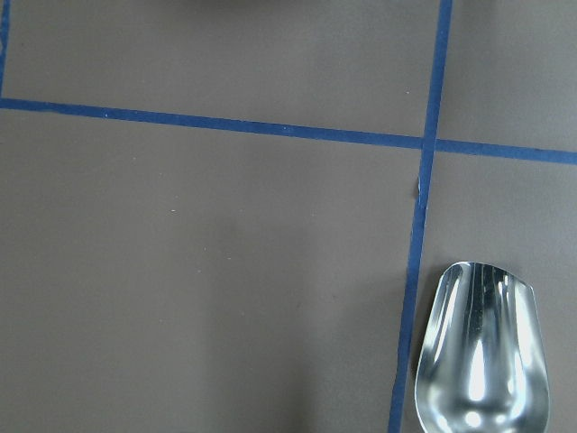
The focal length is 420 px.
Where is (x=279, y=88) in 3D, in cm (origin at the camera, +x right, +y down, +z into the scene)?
(-0.9, -11.1, 36.6)

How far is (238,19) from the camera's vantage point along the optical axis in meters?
0.37

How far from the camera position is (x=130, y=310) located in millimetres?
377

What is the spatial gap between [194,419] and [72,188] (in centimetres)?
23.7

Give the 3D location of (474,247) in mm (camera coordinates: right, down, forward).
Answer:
(154, 27, 348)

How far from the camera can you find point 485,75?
1.141 ft

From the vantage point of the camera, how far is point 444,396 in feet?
1.10

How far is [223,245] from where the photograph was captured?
370 millimetres

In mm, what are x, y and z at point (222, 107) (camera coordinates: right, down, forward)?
(-60, -95, 371)

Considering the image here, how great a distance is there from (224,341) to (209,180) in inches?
5.63

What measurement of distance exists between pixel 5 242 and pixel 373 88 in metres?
0.37

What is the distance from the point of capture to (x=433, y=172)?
35.2 centimetres

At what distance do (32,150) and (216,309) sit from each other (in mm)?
229

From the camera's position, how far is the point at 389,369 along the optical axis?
354mm

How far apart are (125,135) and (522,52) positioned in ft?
1.15

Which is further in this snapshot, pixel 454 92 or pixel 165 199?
pixel 165 199

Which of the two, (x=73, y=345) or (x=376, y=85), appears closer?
(x=376, y=85)

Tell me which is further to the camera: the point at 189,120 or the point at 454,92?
the point at 189,120

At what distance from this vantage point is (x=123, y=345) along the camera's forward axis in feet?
1.24

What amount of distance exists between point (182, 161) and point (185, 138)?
0.80 inches

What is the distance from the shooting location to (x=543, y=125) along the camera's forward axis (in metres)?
0.34
